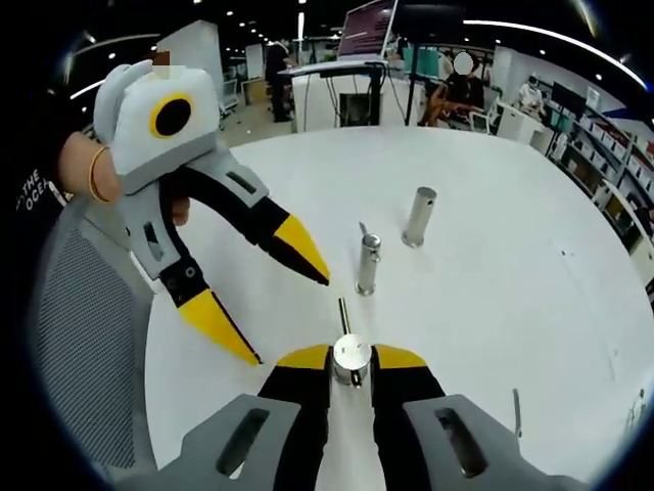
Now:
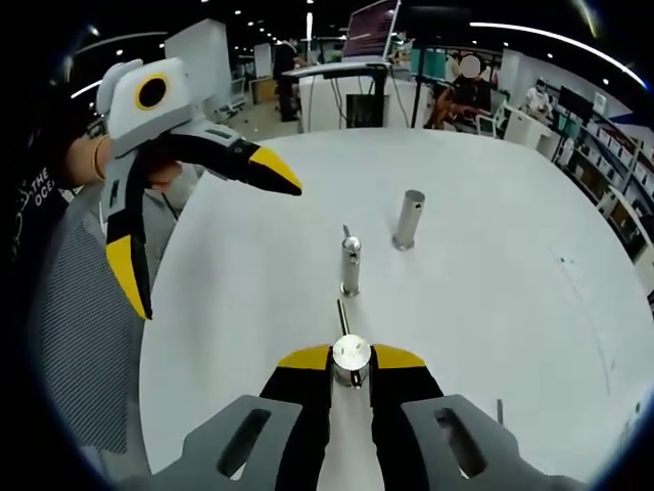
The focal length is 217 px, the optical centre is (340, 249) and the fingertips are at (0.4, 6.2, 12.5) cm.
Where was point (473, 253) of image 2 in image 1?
[481, 249]
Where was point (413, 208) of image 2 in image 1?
[425, 205]
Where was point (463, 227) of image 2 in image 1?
[470, 224]
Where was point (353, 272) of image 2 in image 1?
[370, 270]
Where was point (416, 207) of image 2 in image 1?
[428, 203]
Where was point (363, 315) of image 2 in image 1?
[373, 314]
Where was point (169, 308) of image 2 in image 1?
[171, 313]
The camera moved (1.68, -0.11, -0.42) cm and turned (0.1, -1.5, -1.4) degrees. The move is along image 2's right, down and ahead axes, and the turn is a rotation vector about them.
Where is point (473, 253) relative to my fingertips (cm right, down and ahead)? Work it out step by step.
In image 1: (481, 249)
Lens distortion: too large to triangulate
Depth by eye ≈ 22.3 cm
Right of the camera ≈ 15.7 cm
Down from the camera ≈ 0.4 cm
Offset = (right, down, depth) - fingertips = (15.7, 0.4, 22.3) - (0.4, 6.2, 12.5) = (15.3, -5.8, 9.8) cm
Would closing now pinch that exact spot? no
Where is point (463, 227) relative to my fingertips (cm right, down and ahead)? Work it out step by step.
In image 1: (470, 224)
Lens distortion: too large to triangulate
Depth by eye ≈ 25.1 cm
Right of the camera ≈ 16.0 cm
Down from the camera ≈ -2.9 cm
Offset = (right, down, depth) - fingertips = (16.0, -2.9, 25.1) - (0.4, 6.2, 12.5) = (15.6, -9.1, 12.6) cm
Would closing now pinch that exact spot? no
